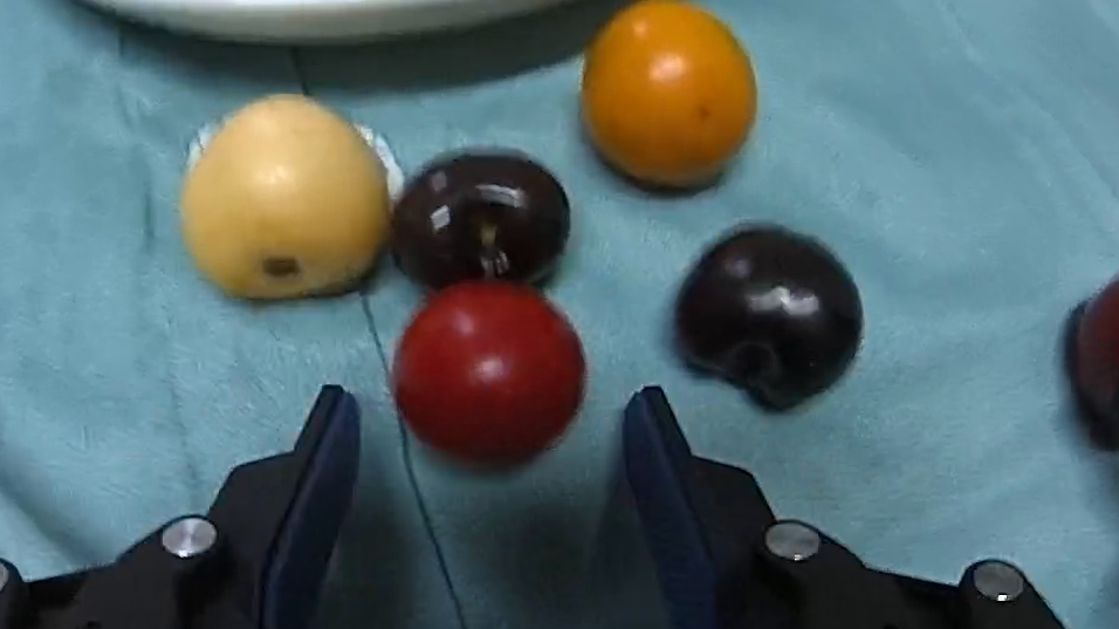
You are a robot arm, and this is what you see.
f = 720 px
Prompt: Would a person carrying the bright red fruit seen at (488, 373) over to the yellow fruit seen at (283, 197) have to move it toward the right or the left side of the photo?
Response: left

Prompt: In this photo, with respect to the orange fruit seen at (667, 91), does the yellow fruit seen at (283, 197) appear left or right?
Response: left

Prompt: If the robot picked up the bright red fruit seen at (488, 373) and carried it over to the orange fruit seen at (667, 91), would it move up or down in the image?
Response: up

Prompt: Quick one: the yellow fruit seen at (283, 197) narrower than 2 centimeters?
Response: no

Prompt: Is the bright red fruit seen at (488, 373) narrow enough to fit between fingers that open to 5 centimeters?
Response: yes

